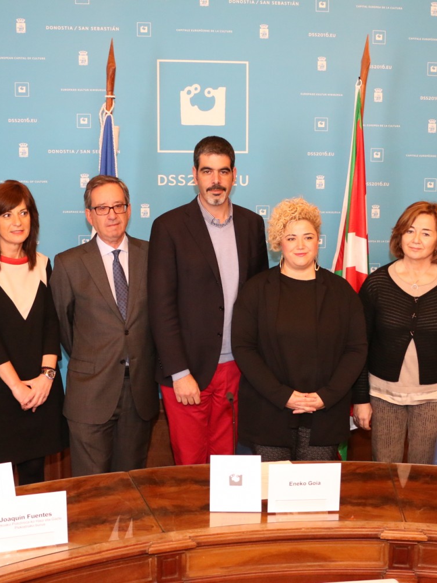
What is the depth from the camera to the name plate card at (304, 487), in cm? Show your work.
Edge pixels: (268, 487), (340, 487)
True size across the view ≈ 20.7 cm
Apparent size = 340 - 268 = 72 px
Focal length ≈ 680 px
Distance = focal length × true size / apparent size = 680 × 20.7 / 72 = 195.5 cm
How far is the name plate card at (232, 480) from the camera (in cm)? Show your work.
Edge pixels: (235, 454), (235, 512)
True size across the view ≈ 16.3 cm
Apparent size = 512 - 454 = 58 px
Distance = focal length × true size / apparent size = 680 × 16.3 / 58 = 191.1 cm
